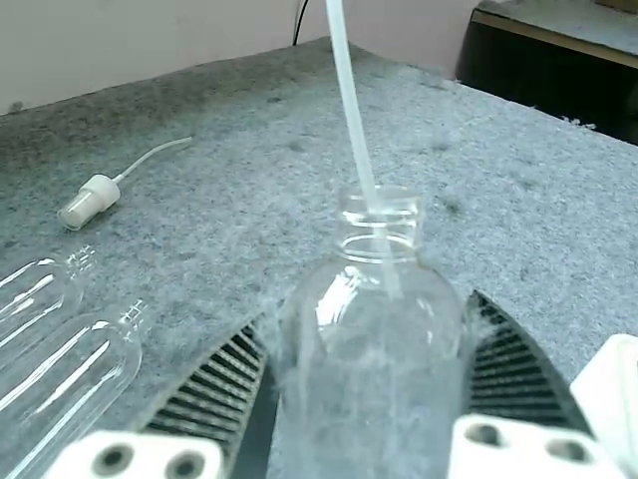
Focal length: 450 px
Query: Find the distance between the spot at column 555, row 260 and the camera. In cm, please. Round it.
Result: 33 centimetres
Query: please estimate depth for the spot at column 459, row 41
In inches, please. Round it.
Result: 42 inches
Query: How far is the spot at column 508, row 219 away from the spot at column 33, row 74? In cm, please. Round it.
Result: 45 centimetres
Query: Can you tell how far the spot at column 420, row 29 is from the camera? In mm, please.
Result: 901 millimetres
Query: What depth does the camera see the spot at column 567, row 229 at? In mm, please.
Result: 366 millimetres
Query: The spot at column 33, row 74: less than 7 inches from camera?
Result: no
